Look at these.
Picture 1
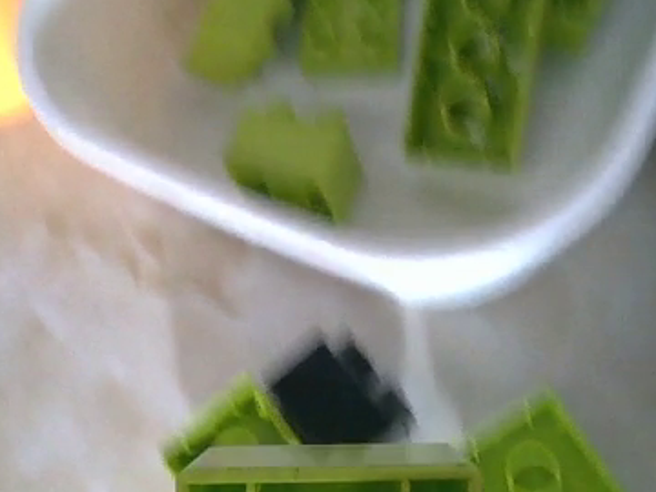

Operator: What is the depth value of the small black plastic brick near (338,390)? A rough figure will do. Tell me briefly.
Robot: About 17 cm.
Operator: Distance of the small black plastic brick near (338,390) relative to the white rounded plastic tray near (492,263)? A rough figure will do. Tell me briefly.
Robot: Just about 5 cm.
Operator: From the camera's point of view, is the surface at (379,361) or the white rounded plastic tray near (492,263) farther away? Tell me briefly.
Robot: The surface at (379,361) is further.
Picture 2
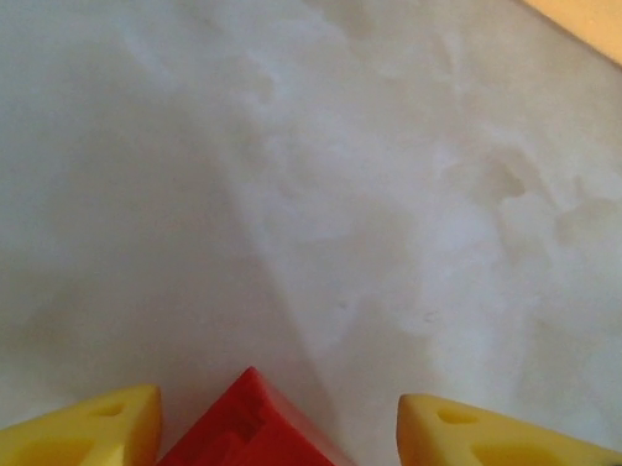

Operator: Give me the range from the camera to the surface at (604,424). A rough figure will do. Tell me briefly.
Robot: Looks like 13 cm.
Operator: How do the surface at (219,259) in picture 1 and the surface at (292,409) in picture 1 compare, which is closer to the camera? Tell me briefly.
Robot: Should be the surface at (292,409) in picture 1.
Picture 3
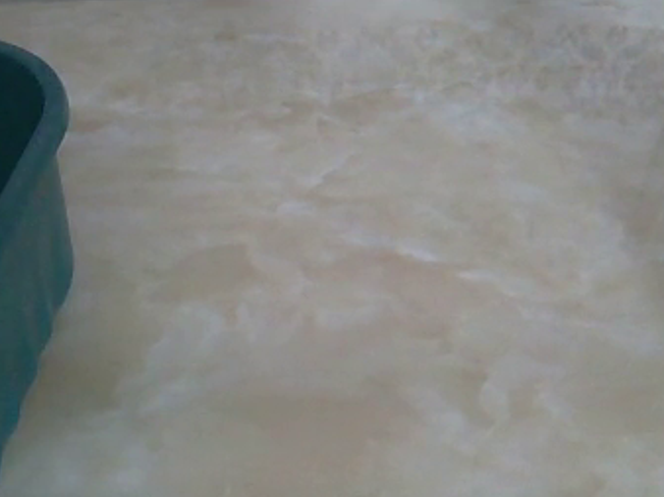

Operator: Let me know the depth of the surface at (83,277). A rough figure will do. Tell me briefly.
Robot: Around 25 cm.
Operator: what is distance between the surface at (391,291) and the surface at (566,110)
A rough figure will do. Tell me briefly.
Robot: Looks like 14 cm.
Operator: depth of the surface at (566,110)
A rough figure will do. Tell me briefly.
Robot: Roughly 34 cm.
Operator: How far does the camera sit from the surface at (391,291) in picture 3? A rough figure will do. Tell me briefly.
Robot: The depth is 25 cm.
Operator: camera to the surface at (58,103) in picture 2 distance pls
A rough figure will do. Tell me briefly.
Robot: It's roughly 9 cm from the lens.
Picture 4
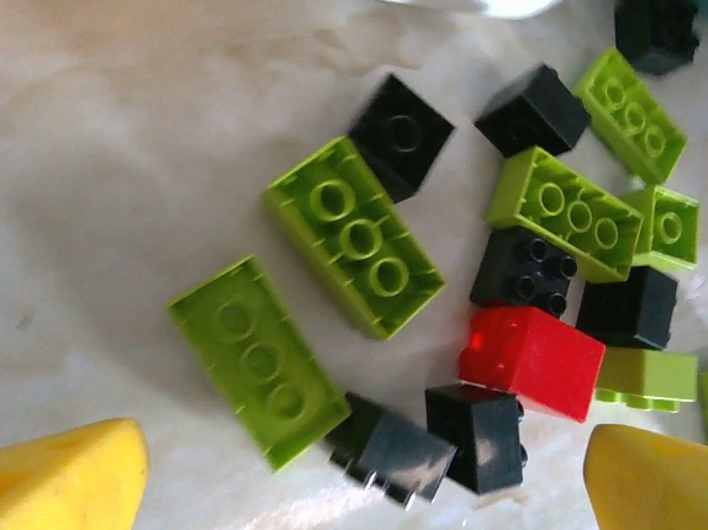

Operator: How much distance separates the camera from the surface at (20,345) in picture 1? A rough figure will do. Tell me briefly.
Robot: It's 23 cm away.
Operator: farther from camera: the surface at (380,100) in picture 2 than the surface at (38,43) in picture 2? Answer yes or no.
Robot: yes
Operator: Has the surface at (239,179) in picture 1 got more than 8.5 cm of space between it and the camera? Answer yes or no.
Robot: yes
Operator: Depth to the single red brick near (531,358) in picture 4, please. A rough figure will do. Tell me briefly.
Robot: The depth is 17 cm.
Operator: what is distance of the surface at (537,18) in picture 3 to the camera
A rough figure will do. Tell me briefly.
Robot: 41 cm from the camera.
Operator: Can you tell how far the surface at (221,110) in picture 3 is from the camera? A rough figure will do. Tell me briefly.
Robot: 34 cm, roughly.
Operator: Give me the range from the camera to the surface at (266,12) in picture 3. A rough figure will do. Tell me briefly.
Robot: 41 cm, roughly.
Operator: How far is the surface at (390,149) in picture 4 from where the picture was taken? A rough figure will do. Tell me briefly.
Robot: Roughly 17 cm.
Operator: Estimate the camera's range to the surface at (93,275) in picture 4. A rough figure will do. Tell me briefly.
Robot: Looks like 15 cm.
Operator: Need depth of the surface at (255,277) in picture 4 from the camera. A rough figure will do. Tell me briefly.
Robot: About 16 cm.
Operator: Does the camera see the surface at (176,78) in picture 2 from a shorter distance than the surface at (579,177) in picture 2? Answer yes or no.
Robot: yes
